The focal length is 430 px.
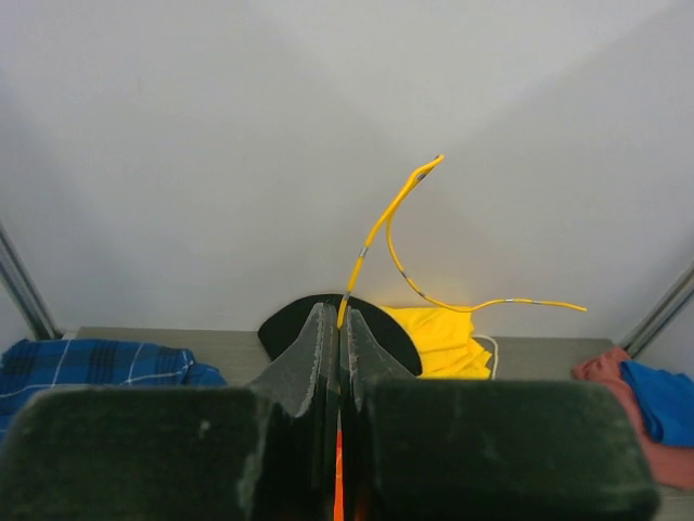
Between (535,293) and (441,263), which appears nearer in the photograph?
(441,263)

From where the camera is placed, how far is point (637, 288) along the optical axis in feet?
2.67

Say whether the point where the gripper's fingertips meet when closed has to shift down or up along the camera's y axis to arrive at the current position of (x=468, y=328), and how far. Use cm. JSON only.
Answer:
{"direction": "down", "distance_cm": 10.0}

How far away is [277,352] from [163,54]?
499 mm

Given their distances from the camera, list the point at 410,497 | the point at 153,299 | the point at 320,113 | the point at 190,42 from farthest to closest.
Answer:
the point at 153,299
the point at 320,113
the point at 190,42
the point at 410,497

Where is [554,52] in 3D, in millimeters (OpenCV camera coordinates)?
(255, -259, 520)

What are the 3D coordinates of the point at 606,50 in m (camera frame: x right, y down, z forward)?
(0.320, -0.262, 0.521)

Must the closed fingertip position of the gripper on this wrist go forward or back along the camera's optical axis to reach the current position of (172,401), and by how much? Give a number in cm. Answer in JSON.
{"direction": "back", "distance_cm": 11.6}

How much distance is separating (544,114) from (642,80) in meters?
0.12

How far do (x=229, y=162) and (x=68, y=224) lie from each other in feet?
0.93

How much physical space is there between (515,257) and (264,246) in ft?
1.43

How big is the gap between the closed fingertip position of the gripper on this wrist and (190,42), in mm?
477

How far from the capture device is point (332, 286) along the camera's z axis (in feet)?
2.53

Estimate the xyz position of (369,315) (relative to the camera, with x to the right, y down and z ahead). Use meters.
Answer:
(0.037, 0.092, 0.745)

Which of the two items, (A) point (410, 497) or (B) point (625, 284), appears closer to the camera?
(A) point (410, 497)

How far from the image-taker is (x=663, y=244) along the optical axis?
2.427 feet

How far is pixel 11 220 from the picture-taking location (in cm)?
64.5

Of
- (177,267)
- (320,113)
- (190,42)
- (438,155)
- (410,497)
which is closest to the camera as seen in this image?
(410,497)

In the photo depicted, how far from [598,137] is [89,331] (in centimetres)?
92.5

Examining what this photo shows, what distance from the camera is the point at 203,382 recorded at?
0.67 metres

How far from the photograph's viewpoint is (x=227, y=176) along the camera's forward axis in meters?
0.61

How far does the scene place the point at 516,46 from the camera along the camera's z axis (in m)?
0.51

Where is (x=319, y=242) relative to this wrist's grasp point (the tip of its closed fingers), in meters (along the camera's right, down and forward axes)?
(-0.044, -0.051, 0.554)

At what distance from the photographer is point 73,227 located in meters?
0.66

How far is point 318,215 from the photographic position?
2.186 feet

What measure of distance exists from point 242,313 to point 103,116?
405 mm

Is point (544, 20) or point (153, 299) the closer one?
point (544, 20)
